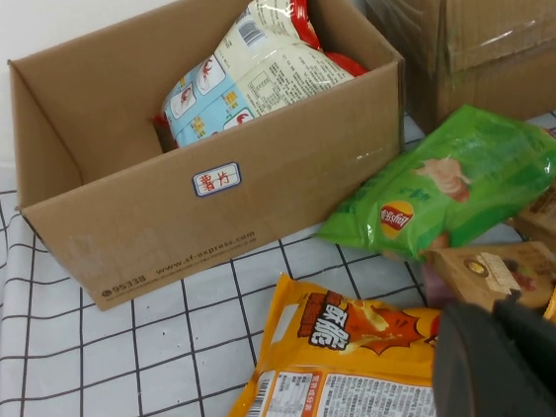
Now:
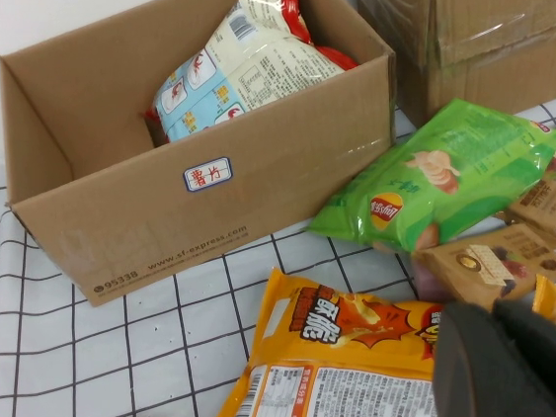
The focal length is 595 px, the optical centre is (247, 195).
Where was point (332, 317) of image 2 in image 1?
[340, 323]
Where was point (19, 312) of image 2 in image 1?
[27, 316]
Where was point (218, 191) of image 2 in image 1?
[227, 196]
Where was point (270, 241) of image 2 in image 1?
[278, 246]
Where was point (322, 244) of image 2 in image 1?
[330, 250]
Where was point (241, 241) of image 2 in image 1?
[249, 246]
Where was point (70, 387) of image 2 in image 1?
[78, 391]
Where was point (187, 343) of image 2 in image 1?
[194, 348]
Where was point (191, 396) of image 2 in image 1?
[198, 401]
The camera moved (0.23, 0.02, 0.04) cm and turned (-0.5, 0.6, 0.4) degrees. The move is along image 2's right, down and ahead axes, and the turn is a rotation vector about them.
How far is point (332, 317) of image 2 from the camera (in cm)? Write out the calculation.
Same point in image 1: (340, 323)
Lens distortion: small
With the camera's turn undone = (340, 323) rotated by (0.5, -0.6, -0.4) degrees = (334, 317)
Shift in x = 334 - 332 = 2 px, too small to triangulate
Depth by eye ≈ 41.9 cm
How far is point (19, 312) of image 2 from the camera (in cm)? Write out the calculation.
Same point in image 1: (27, 316)
Lens distortion: small
With the camera's turn undone = (27, 316) rotated by (0.5, -0.6, -0.4) degrees = (21, 313)
Shift in x = 21 - 19 = 2 px, too small to triangulate
Depth by eye ≈ 54.9 cm
